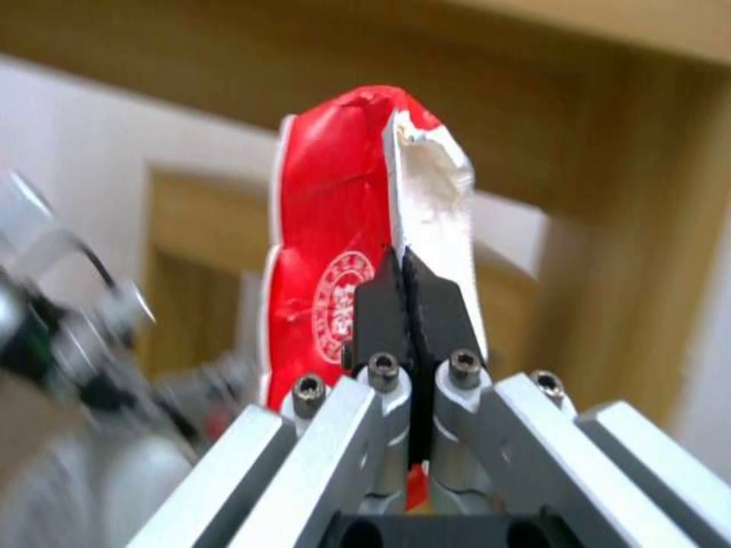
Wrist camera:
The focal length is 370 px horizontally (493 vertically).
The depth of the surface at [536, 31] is 39.7 centimetres.
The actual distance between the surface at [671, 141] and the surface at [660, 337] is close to 16.9 centimetres.
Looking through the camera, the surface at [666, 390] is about 38.4 centimetres away.
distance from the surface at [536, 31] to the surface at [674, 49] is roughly 12.4 centimetres
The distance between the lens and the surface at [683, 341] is 37.1 centimetres.
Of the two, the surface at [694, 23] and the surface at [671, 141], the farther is the surface at [671, 141].
